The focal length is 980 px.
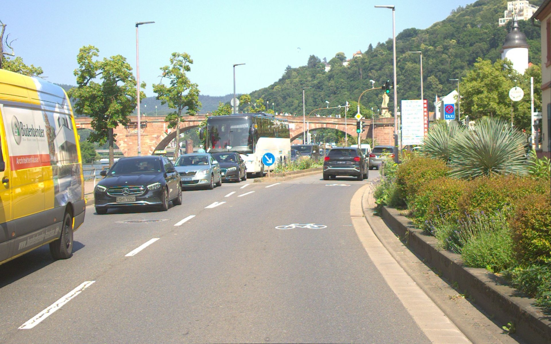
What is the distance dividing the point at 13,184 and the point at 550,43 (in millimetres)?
35888

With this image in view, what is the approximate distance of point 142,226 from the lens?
21.0 m

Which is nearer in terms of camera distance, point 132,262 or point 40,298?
point 40,298

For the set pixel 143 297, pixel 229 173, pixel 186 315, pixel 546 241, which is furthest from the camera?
pixel 229 173

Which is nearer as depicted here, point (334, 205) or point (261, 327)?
point (261, 327)

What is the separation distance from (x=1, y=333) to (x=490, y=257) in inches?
181

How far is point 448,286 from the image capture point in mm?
10505

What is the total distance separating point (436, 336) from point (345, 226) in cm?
1110

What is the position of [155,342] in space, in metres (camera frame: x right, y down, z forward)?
(-0.95, 1.39, 7.94)

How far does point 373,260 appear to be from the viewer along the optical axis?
13257 mm

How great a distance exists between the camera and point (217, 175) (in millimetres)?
38159

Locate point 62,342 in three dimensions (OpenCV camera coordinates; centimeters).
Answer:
(-172, 141, 802)

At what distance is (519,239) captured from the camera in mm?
8287

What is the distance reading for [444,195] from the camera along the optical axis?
42.7 ft

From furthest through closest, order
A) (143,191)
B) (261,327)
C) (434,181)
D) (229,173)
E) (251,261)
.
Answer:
(229,173)
(143,191)
(434,181)
(251,261)
(261,327)

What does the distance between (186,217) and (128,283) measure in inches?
471

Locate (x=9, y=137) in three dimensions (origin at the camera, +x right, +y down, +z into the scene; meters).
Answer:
(-3.02, -0.35, 11.23)

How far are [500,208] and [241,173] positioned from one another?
34809 mm

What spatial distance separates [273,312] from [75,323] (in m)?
1.83

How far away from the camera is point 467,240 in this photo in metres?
10.1

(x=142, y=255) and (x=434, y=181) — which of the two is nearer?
(x=142, y=255)

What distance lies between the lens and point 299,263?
13.1m

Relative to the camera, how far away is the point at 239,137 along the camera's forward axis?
53.1 metres
